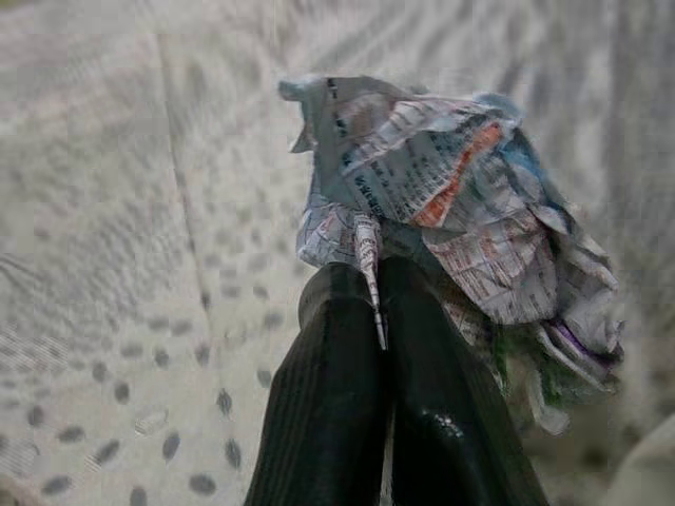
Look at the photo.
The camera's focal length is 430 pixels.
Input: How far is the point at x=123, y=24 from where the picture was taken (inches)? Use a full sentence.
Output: The camera is separated from the point at x=123, y=24 by 17.8 in.
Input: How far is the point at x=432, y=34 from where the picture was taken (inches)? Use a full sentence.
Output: The camera is separated from the point at x=432, y=34 by 15.6 in.
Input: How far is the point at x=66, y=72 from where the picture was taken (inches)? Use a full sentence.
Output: The camera is separated from the point at x=66, y=72 by 14.6 in.
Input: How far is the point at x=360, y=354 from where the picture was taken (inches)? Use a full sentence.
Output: The camera is separated from the point at x=360, y=354 by 2.5 in.
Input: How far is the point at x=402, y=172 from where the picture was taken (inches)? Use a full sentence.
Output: The camera is separated from the point at x=402, y=172 by 4.2 in.
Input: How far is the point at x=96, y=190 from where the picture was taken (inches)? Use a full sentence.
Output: The camera is separated from the point at x=96, y=190 by 9.7 in.
